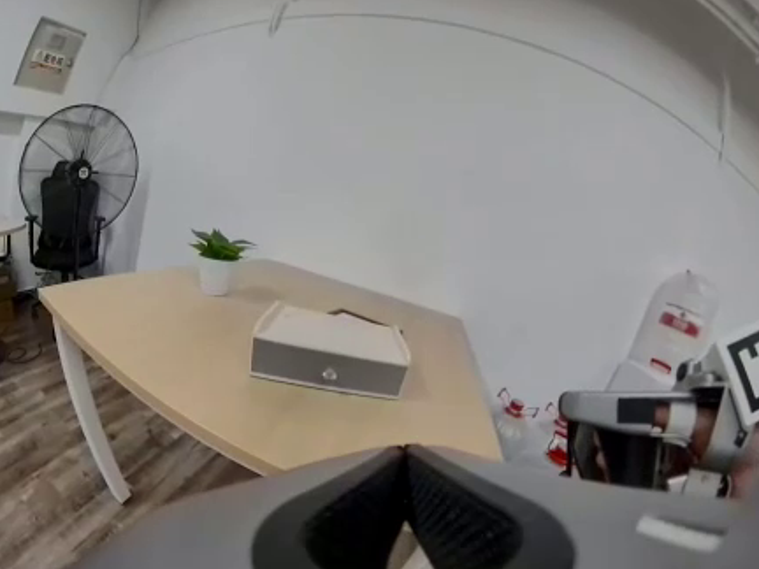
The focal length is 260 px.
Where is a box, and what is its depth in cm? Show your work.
Position in the image: (341, 352)
Edge pixels: (253, 337), (409, 363)
Apparent size = sqrt((409 - 253)**2 + (363 - 337)**2) = 158 px
True size ~ 23.8 cm
Distance from the camera = focal length * true size / apparent size = 260 * 23.8 / 158 = 39.2 cm
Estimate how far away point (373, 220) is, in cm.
114.7
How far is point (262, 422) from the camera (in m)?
0.299
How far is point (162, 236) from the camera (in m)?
1.385
